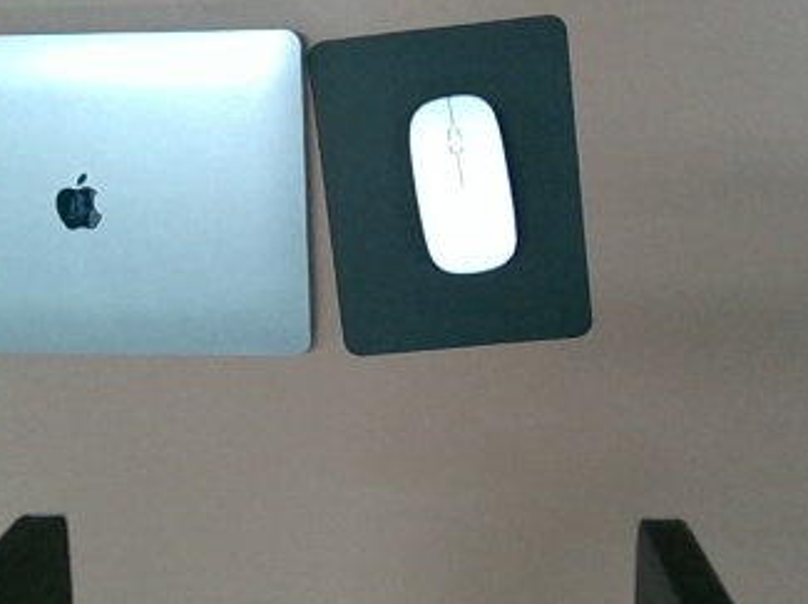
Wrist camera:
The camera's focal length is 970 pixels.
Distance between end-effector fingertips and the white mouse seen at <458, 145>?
The distance from the fingertips to the white mouse seen at <458, 145> is 45.0 cm.
